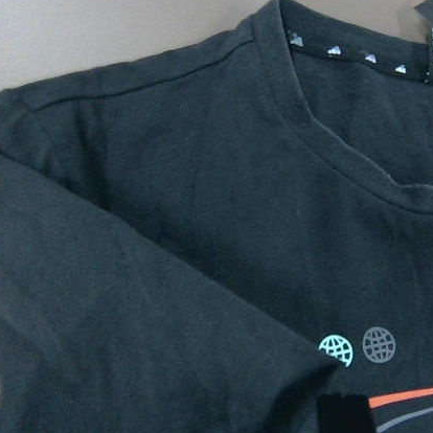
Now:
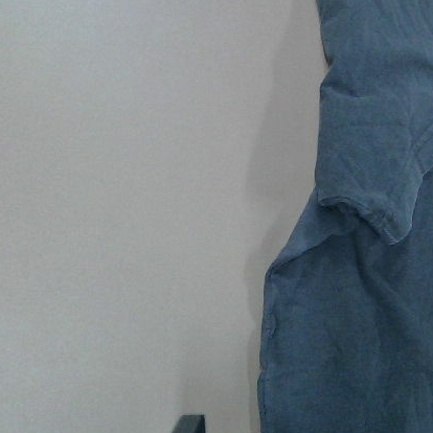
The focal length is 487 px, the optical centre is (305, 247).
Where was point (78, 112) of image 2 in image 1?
out of view
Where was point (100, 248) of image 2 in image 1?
out of view
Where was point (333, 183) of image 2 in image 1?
out of view
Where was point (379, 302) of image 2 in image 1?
out of view
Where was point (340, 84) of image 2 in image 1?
out of view
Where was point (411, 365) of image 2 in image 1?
out of view
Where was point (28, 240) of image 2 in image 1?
out of view
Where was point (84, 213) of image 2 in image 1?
out of view
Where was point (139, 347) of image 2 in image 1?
out of view
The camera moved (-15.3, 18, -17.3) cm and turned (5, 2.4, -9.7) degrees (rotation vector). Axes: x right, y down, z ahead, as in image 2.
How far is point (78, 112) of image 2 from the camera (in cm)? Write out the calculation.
In image 1: out of view, so can't triangulate
Depth ~ 25.6 cm
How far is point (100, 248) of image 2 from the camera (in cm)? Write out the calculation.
In image 1: out of view, so can't triangulate
Depth ~ 24.3 cm
